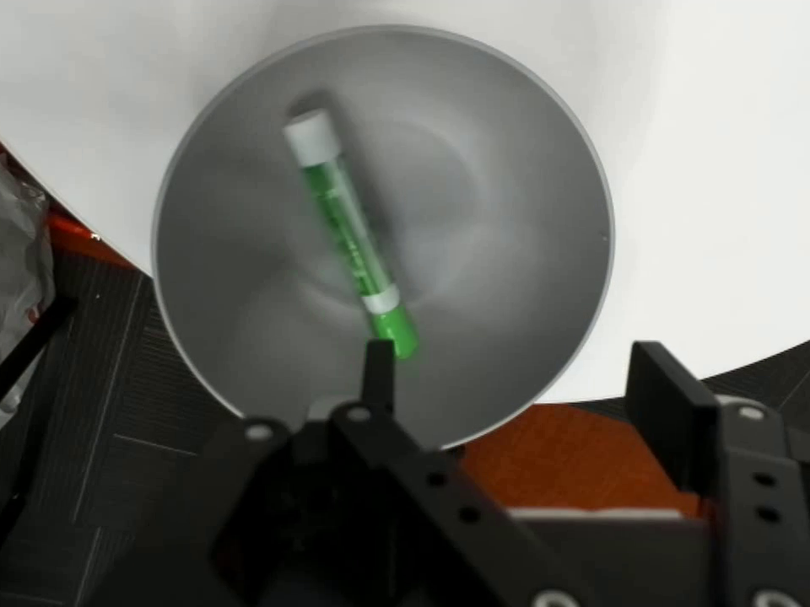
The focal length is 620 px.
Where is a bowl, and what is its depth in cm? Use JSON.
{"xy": [526, 210], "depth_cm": 26.9}
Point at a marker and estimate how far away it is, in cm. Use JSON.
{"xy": [349, 232], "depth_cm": 26.0}
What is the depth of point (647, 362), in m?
0.16
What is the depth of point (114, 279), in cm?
107.4
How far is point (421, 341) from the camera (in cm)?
29.9
